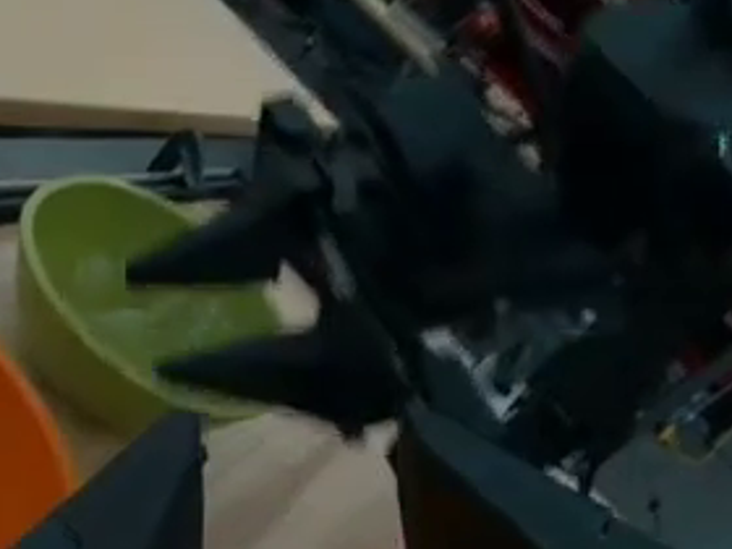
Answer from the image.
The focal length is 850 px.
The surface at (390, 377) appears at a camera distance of 292 millimeters.
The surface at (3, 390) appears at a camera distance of 334 millimeters.
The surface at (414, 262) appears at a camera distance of 320 millimeters.
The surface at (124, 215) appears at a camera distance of 546 millimeters.
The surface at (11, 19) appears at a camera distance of 702 millimeters.
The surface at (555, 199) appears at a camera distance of 331 millimeters.
